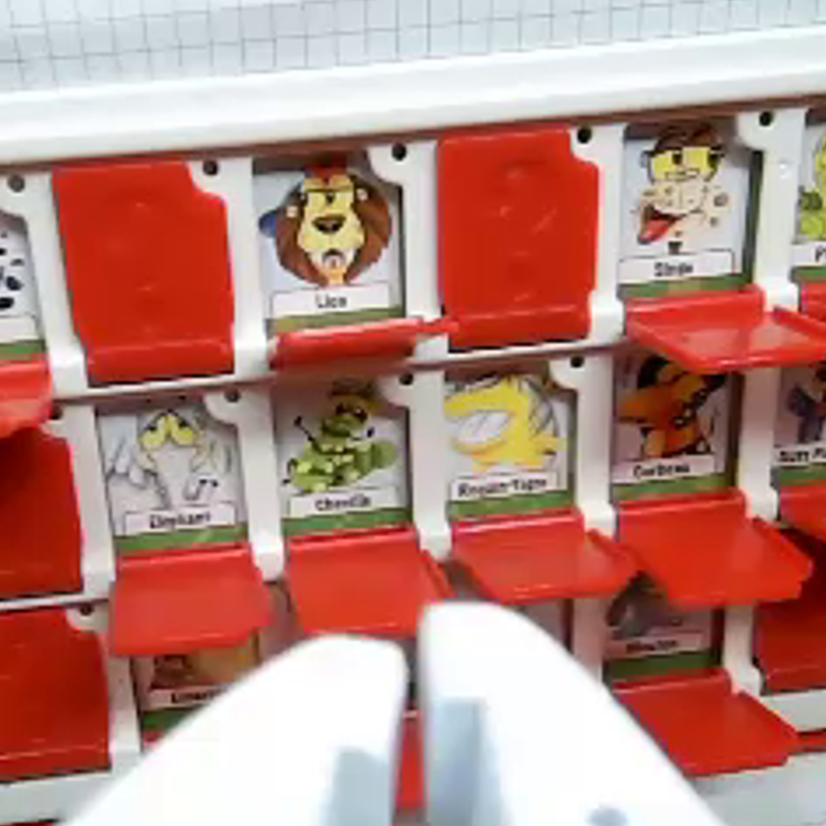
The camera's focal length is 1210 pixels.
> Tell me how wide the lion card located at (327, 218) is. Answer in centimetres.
about 2.5 cm
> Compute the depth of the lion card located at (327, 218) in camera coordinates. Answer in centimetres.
about 21.0 cm
